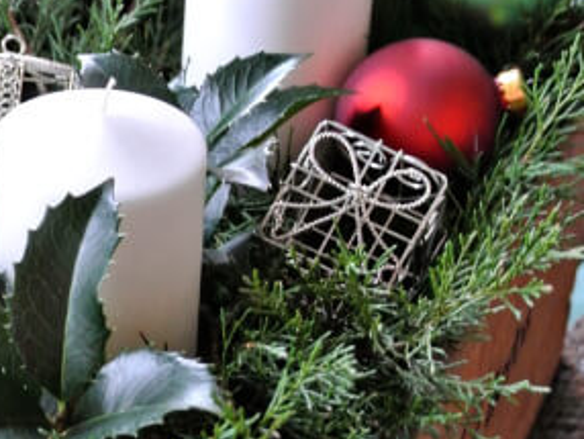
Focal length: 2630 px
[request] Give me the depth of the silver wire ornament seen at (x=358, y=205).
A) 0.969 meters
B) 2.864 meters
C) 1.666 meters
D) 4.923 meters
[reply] A
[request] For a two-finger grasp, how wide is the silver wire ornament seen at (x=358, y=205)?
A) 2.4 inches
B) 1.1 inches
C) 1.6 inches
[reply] A
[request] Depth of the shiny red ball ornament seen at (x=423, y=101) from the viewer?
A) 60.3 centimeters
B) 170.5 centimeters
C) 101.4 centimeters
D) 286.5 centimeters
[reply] C
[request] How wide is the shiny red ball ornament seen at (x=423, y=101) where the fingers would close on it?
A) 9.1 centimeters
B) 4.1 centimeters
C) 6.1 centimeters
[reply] C
